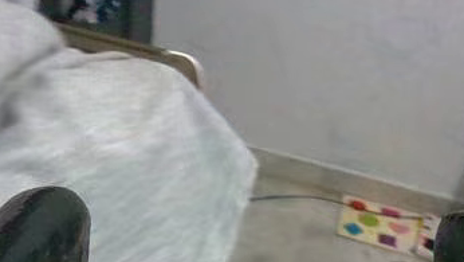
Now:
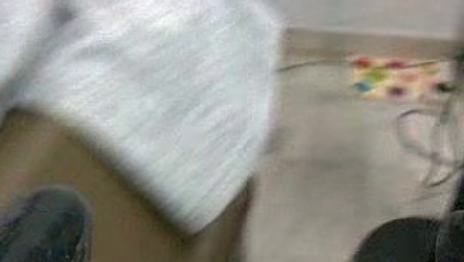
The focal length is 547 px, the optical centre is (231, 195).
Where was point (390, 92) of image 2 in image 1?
[382, 239]
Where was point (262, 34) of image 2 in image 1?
[238, 173]
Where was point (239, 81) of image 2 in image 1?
[195, 222]
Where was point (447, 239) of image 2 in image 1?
on the gripper
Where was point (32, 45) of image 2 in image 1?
out of view
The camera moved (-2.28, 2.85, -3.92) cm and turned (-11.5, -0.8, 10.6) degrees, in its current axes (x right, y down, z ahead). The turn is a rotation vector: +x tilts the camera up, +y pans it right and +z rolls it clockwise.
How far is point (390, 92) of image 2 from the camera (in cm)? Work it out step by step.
In image 1: (382, 239)
Lens distortion: small
Without the rotation = (382, 239) rotated by (11.5, 0.8, -10.6) degrees = (387, 100)
Parallax in y = 100 - 92 = 8 px, too small to triangulate
Depth by eye ~ 137.1 cm
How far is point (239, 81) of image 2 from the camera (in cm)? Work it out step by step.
In image 1: (195, 222)
Lens distortion: small
Without the rotation = (195, 222) rotated by (11.5, 0.8, -10.6) degrees = (198, 118)
Parallax in x = 198 - 239 = -41 px
Pixels from centre = 198 - 231 = -33 px
Depth = (focal length * move right - pixels from centre * move ahead) / parallax = (547 * (-2.28) - (-33) * (-3.92)) / (-41) = (-1247.16 - 129.36) / (-41) = -1376.52 / (-41) = 33.6 cm
